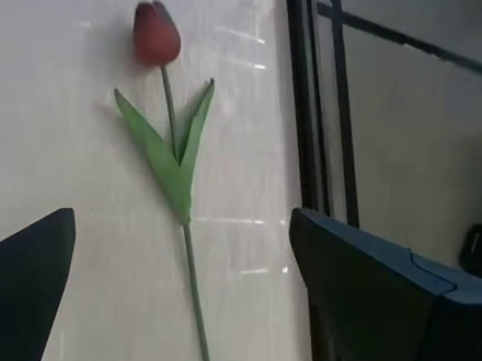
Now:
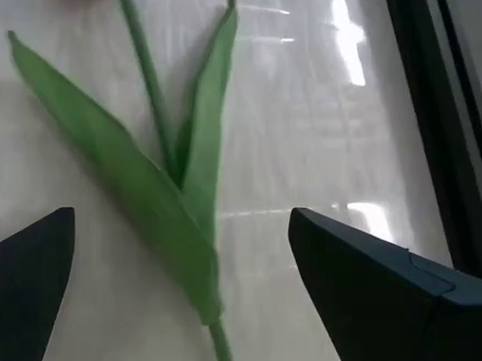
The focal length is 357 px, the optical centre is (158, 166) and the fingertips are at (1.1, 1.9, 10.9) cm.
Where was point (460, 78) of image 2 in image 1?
[320, 132]
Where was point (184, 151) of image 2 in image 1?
[184, 152]
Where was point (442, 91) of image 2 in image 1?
[310, 138]
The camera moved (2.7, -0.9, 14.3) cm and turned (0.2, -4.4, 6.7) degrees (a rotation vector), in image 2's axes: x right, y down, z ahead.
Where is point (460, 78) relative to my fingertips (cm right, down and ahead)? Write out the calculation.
Same point in image 1: (320, 132)
Lens distortion: small
With the camera's turn undone = (320, 132) rotated by (-0.2, 4.4, -6.7) degrees = (349, 111)
Disparity in x = 349 - 460 = -111 px
Pixels from centre = 349 - 158 = 191 px
Depth = (focal length · move right - pixels from centre · move ahead) / disparity = (357 · 2.7 - 191 · 14.3) / (-111) = (963.9 - 2731.3) / (-111) = -1767.4 / (-111) = 15.9 cm
Right of the camera ≈ 13.7 cm
Down from the camera ≈ -4.0 cm
From the fingertips = (right, down, depth) - fingertips = (13.7, -4.0, 15.9) - (1.1, 1.9, 10.9) = (12.6, -5.9, 5.0) cm
Is that point where the fingertips would close? no
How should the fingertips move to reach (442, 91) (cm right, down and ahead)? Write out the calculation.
Same point in image 1: (310, 138)
Lens distortion: small
With the camera's turn undone = (310, 138) rotated by (-0.2, 4.4, -6.7) degrees = (339, 118)
Disparity in x = 339 - 442 = -103 px
Pixels from centre = 339 - 158 = 181 px
Depth = (focal length · move right - pixels from centre · move ahead) / disparity = (357 · 2.7 - 181 · 14.3) / (-103) = (963.9 - 2588.3) / (-103) = -1624.4 / (-103) = 15.8 cm
Right of the camera ≈ 12.7 cm
Down from the camera ≈ -3.4 cm
From the fingertips = (right, down, depth) - fingertips = (12.7, -3.4, 15.8) - (1.1, 1.9, 10.9) = (11.6, -5.3, 4.9) cm
Is that point where the fingertips would close? no
